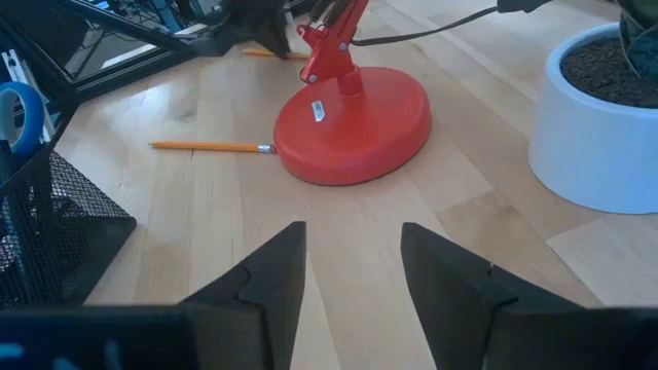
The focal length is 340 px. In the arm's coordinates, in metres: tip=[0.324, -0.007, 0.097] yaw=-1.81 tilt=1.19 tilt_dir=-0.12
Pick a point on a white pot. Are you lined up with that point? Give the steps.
White pot: pixel (594, 142)
Where the gripper would land if it went straight down: (405, 360)
Gap right in the image ≈ 0.121 m
Gap up in the image ≈ 0.079 m
Image right, in the arm's axes = (cos(yaw), sin(yaw)) = (cos(-1.81), sin(-1.81)) = (-0.237, -0.972)
Image up, in the arm's axes = (-sin(yaw), cos(yaw)) = (0.972, -0.237)
Move = gap right × image right + gap up × image up = 0.121 × (-0.237, -0.972) + 0.079 × (0.972, -0.237) = (0.048, -0.136) m
Goal = tip + move = (0.324, -0.007) + (0.048, -0.136) = (0.372, -0.143) m
Distance to move = √(0.048² + (-0.136)²) = 0.144 m
Lined up (within 0.02 m)? 0.144 ≥ 0.02, so no
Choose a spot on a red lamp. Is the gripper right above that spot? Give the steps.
Red lamp: pixel (353, 127)
Where the gripper would land if it went straight down: (405, 360)
Gap right in the image ≈ -0.011 m
Gap up in the image ≈ 0.174 m
Image right, in the arm's axes = (cos(yaw), sin(yaw)) = (cos(-1.81), sin(-1.81)) = (-0.237, -0.972)
Image up, in the arm's axes = (-sin(yaw), cos(yaw)) = (0.972, -0.237)
Move = gap right × image right + gap up × image up = -0.011 × (-0.237, -0.972) + 0.174 × (0.972, -0.237) = (0.172, -0.031) m
Goal = tip + move = (0.324, -0.007) + (0.172, -0.031) = (0.496, -0.038) m
Distance to move = √(0.172² + (-0.031)²) = 0.175 m
Lined up (within 0.02 m)? 0.175 ≥ 0.02, so no
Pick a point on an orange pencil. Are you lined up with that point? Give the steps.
Orange pencil: pixel (227, 147)
Where the gripper would land if it went straight down: (405, 360)
Gap right in the image ≈ -0.149 m
Gap up in the image ≈ 0.222 m
Image right, in the arm's axes = (cos(yaw), sin(yaw)) = (cos(-1.81), sin(-1.81)) = (-0.237, -0.972)
Image up, in the arm's axes = (-sin(yaw), cos(yaw)) = (0.972, -0.237)
Move = gap right × image right + gap up × image up = -0.149 × (-0.237, -0.972) + 0.222 × (0.972, -0.237) = (0.251, 0.092) m
Goal = tip + move = (0.324, -0.007) + (0.251, 0.092) = (0.575, 0.085) m
Distance to move = √(0.251² + 0.092²) = 0.267 m
Lined up (within 0.02 m)? 0.267 ≥ 0.02, so no
